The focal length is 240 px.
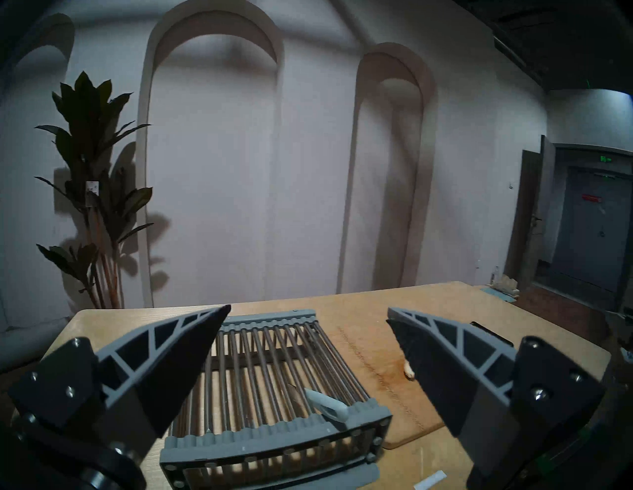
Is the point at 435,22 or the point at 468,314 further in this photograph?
the point at 435,22

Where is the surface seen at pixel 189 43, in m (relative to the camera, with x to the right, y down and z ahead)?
(-0.753, -1.249, 1.267)

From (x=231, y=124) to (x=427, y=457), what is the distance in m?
1.73

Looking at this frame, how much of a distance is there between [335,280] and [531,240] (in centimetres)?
284.5

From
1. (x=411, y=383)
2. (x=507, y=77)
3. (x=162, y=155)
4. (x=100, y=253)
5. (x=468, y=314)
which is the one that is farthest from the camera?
(x=507, y=77)

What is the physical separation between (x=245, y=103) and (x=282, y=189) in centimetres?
60.6

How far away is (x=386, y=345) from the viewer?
1.472ft

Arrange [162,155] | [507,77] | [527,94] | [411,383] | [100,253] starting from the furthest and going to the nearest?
[527,94] > [507,77] > [162,155] > [100,253] > [411,383]

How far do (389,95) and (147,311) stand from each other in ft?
7.03

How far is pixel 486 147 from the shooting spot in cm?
207.7

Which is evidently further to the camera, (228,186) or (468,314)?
(228,186)

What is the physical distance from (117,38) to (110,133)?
1.858 ft

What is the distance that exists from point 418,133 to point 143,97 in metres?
2.05

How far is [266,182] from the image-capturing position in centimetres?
164.0

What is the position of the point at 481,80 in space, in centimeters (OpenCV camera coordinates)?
(162.8, -155.0, 191.1)

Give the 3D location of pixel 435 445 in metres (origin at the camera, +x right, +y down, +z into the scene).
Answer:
(0.162, 0.260, 0.257)

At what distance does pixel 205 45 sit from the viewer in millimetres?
1305

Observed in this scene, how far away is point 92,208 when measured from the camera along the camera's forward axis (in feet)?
3.43

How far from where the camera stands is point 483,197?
2.18 m

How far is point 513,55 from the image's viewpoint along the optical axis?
2233 mm

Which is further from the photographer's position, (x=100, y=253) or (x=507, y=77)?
(x=507, y=77)

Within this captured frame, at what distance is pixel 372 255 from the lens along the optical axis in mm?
2098

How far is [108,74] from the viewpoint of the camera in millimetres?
1004
